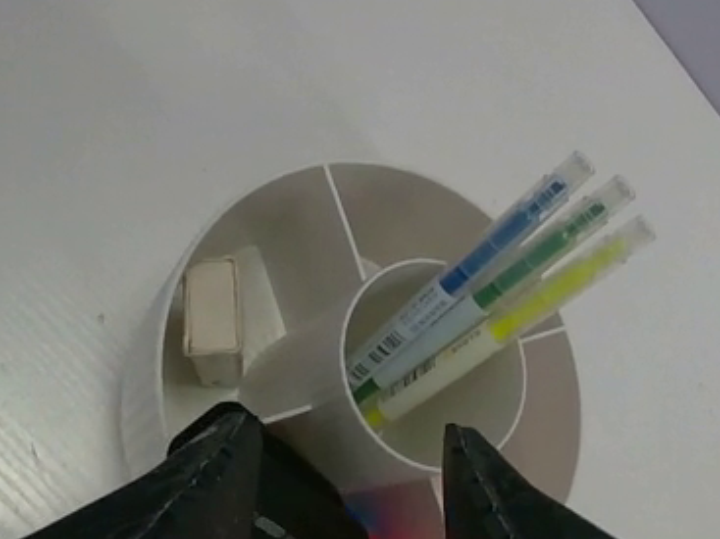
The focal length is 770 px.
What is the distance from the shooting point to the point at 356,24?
40.8 centimetres

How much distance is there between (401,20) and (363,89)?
0.174 ft

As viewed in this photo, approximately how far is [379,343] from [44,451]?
13.1cm

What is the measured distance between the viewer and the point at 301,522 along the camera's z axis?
0.662 ft

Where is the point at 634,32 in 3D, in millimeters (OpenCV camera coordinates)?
(178, -153, 511)

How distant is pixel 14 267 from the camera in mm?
292

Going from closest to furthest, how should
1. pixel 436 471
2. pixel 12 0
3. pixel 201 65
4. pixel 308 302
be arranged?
pixel 436 471 → pixel 308 302 → pixel 12 0 → pixel 201 65

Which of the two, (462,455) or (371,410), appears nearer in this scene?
(462,455)

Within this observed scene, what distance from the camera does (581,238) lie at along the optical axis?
210 millimetres

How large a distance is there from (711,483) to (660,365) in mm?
71

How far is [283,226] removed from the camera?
280 mm

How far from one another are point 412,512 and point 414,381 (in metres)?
0.044

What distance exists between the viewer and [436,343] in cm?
23.7

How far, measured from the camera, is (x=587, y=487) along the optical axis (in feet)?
1.225

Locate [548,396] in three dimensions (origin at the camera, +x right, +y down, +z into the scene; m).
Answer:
(0.067, 0.045, 0.269)

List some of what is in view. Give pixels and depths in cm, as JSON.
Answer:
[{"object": "tub", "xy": [387, 214], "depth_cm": 29.3}]

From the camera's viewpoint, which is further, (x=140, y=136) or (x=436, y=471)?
(x=140, y=136)

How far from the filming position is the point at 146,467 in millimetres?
229
